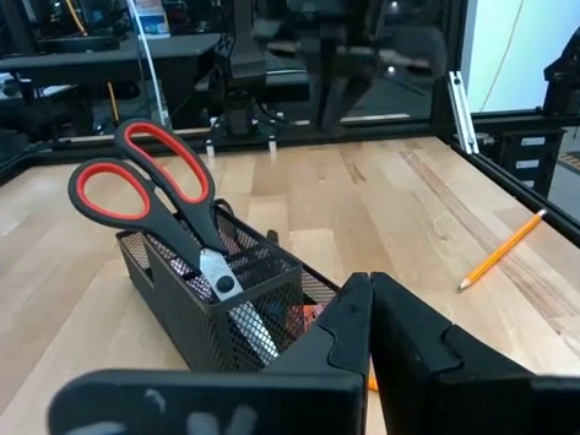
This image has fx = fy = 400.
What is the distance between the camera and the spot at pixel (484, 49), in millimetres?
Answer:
The spot at pixel (484, 49) sits about 3034 mm away.
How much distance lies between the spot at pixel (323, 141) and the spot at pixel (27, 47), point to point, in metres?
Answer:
Approximately 0.798 m.
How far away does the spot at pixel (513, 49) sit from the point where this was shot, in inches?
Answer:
115.7 in.
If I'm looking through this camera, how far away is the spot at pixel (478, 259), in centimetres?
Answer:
36.7 cm or so.
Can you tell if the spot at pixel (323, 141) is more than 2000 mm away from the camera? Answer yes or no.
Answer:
no
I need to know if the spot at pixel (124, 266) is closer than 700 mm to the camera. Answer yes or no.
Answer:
yes
